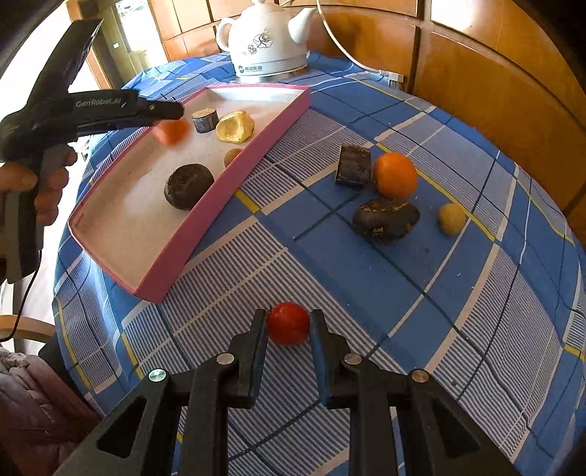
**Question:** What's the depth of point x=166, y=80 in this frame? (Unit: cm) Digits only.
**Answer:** 51.0

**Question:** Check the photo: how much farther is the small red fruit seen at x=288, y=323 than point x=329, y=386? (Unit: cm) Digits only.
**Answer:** 5.3

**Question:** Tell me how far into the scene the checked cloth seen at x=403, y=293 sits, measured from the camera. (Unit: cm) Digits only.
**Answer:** 14.5

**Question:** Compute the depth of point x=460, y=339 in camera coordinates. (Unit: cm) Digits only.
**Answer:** 12.3

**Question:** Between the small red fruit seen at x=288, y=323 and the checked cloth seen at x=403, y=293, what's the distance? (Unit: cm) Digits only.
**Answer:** 8.7

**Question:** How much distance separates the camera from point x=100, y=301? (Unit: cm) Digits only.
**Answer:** 16.1

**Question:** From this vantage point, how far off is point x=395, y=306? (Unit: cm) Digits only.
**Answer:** 14.2

